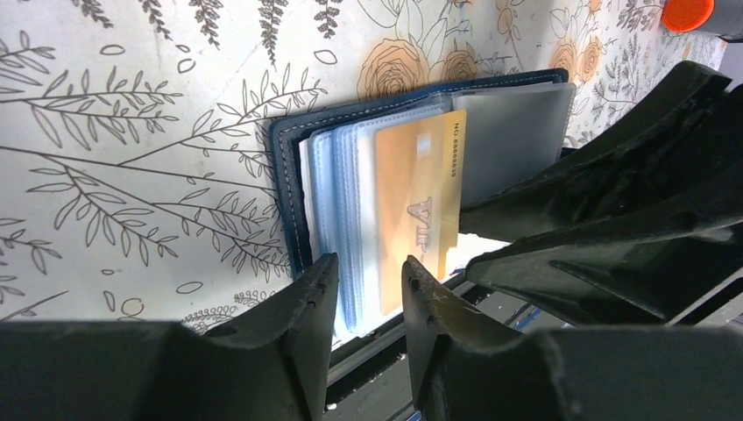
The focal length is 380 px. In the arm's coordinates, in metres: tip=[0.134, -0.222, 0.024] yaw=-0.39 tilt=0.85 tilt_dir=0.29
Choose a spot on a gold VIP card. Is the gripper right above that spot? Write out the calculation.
Gold VIP card: at (419, 145)
Where the gripper would land: (360, 257)
Error right in the picture ≈ 0.028 m
Error up in the picture ≈ 0.043 m
Picture right, in the arm's axes = (cos(yaw), sin(yaw)) = (cos(-0.39), sin(-0.39)) = (0.925, -0.380)
Picture up, in the arm's axes = (-sin(yaw), cos(yaw)) = (0.380, 0.925)
Move = error right × picture right + error up × picture up = 0.028 × (0.925, -0.380) + 0.043 × (0.380, 0.925) = (0.042, 0.029) m
New position = tip + move = (0.134, -0.222) + (0.042, 0.029) = (0.176, -0.193) m
Distance to move = √(0.042² + 0.029²) = 0.051 m
Lined up (within 0.02 m)? 0.051 ≥ 0.02, so no
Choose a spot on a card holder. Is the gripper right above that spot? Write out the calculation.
Card holder: at (293, 129)
Where the gripper would land: (360, 257)
Error right in the picture ≈ -0.021 m
Error up in the picture ≈ 0.052 m
Picture right, in the arm's axes = (cos(yaw), sin(yaw)) = (cos(-0.39), sin(-0.39)) = (0.925, -0.380)
Picture up, in the arm's axes = (-sin(yaw), cos(yaw)) = (0.380, 0.925)
Move = error right × picture right + error up × picture up = -0.021 × (0.925, -0.380) + 0.052 × (0.380, 0.925) = (0.000, 0.056) m
New position = tip + move = (0.134, -0.222) + (0.000, 0.056) = (0.134, -0.166) m
Distance to move = √(0.000² + 0.056²) = 0.056 m
Lined up (within 0.02 m)? 0.056 ≥ 0.02, so no
